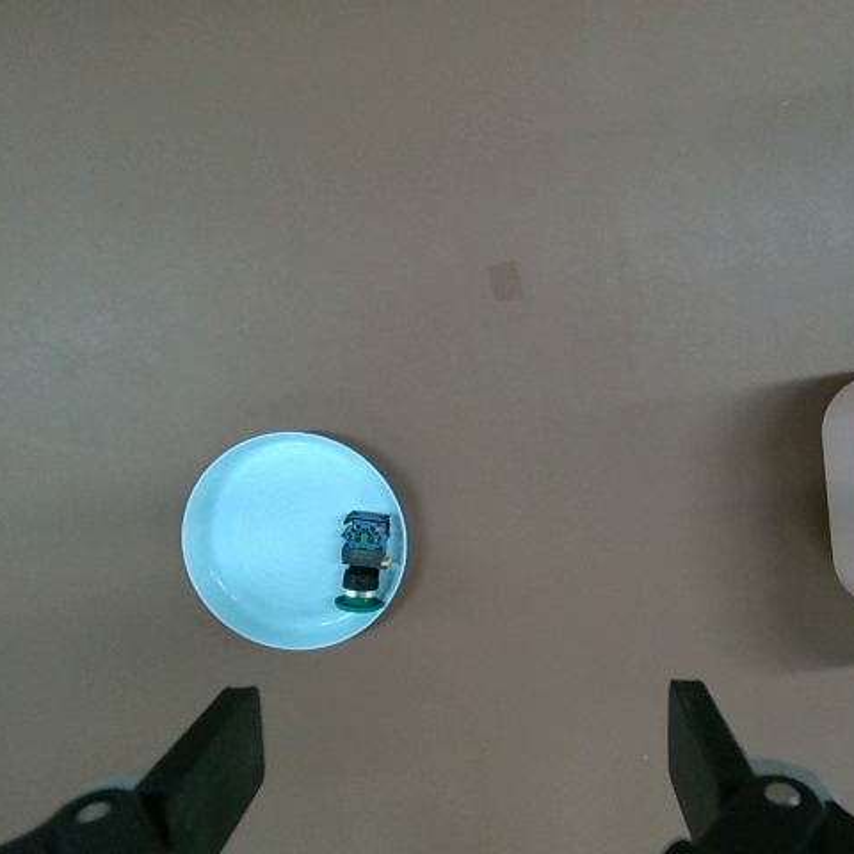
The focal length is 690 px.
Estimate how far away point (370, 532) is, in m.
0.56
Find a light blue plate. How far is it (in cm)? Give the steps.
Location: (267, 507)
Opposite edges: (294, 433), (294, 648)
Span in pixels = 648 - 433 = 215 px
Physical span ~ 18.2 cm
Distance = focal length * physical span / span in pixels = 690 * 18.2 / 215 = 58.4 cm
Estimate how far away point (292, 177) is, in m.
0.55
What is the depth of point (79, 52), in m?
0.54
